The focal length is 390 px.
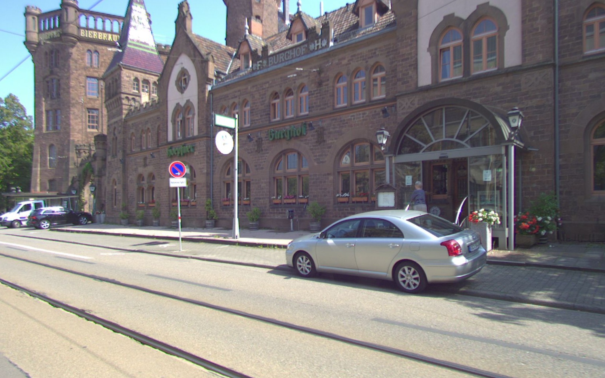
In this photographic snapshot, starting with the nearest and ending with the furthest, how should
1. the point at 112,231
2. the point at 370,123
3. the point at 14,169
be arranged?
the point at 370,123, the point at 112,231, the point at 14,169

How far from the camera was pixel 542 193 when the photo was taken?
11166 millimetres

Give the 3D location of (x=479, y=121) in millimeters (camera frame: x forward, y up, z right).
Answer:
(13329, 2168, 5877)

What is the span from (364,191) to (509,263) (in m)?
8.27

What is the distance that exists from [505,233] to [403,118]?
4.47 m

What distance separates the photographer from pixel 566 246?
10.6 metres

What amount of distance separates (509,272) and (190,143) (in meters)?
19.4

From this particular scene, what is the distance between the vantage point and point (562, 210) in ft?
39.1

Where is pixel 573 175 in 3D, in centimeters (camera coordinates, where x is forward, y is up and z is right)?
(1185, 37, 805)

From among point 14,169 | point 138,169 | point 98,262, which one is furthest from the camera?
point 14,169

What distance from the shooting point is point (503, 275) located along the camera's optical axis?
8264 millimetres

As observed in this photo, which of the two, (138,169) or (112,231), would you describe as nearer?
(112,231)

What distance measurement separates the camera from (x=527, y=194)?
40.2ft

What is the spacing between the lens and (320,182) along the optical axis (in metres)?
17.9

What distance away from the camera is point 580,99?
1186 centimetres

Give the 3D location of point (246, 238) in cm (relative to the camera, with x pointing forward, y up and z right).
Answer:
(1659, -203, -236)

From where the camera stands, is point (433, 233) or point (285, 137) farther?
point (285, 137)

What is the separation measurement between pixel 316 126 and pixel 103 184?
23.4 m

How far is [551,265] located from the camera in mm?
8605

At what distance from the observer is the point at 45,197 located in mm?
39212

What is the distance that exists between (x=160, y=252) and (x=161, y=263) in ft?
8.71

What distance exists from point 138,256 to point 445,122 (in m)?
12.0
